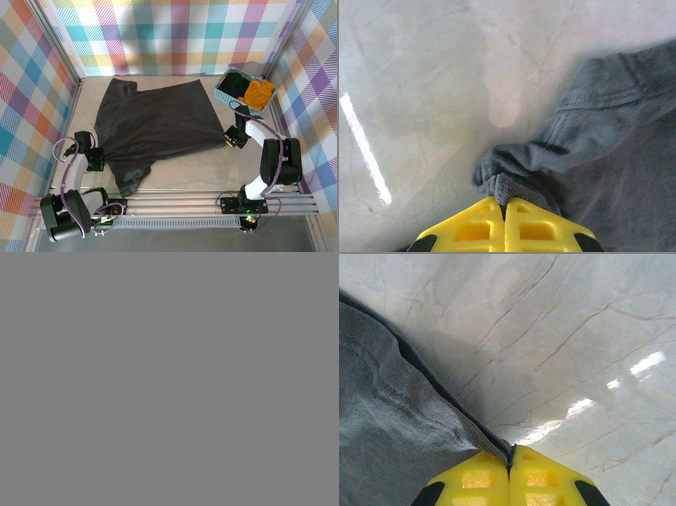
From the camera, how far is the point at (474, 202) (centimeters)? About 13.1 cm.
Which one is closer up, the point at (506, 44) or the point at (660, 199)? The point at (506, 44).
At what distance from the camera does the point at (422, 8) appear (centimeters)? About 7.9 cm.
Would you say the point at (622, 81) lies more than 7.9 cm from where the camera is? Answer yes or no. Yes.
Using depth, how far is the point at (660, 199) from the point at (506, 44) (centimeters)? About 16.1 cm.
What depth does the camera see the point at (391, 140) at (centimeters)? About 9.8 cm.
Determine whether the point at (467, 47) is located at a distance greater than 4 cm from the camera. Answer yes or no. Yes.
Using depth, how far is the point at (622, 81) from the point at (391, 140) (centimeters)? About 11.1 cm.
